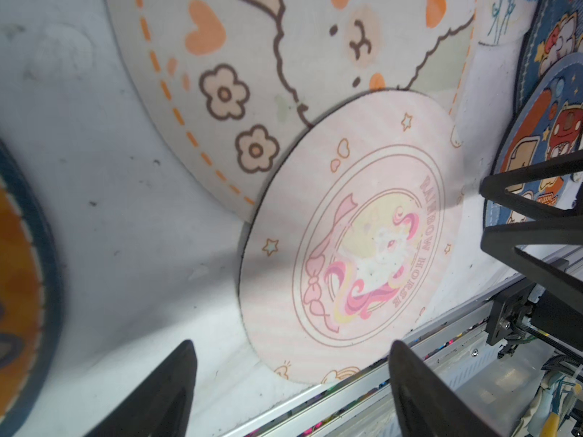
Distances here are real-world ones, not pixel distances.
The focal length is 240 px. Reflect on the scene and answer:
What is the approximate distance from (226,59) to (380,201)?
10.5cm

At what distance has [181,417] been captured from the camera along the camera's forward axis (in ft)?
0.272

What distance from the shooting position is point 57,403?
0.096 meters

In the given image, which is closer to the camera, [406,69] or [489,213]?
[406,69]

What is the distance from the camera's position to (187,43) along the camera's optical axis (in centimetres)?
8.2

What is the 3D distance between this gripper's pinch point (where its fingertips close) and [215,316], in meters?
0.044

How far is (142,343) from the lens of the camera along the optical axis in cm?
10.5

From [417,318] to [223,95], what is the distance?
0.216 metres

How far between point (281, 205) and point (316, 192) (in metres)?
0.020

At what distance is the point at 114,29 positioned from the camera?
0.241 feet

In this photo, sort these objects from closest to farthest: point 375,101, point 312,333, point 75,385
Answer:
point 75,385
point 375,101
point 312,333

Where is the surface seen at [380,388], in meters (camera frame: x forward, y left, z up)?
(0.218, -0.079, -0.141)

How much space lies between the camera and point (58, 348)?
0.091 metres

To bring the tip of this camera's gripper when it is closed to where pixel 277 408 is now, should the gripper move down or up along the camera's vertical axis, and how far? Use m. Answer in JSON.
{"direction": "down", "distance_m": 0.063}

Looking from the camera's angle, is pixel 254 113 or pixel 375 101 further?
pixel 375 101

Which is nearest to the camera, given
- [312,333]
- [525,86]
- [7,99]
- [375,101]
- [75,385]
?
[7,99]

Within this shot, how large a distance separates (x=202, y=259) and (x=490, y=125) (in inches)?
8.54

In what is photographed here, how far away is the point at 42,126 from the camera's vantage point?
0.073 metres

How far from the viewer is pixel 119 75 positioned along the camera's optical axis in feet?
0.253

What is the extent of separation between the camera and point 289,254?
0.415 feet

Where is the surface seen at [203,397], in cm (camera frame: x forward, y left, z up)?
(12.8, 4.5, -8.6)

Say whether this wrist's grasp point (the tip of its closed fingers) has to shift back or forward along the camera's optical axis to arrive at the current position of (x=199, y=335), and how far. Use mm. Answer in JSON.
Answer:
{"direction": "forward", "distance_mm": 21}

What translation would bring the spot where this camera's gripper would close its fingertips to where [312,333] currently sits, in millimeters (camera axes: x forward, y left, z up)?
(56, -10, -17)

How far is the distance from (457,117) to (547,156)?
16.1 cm

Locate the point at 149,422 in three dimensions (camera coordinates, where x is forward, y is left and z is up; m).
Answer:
(0.065, 0.037, -0.049)

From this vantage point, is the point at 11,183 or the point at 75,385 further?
the point at 75,385
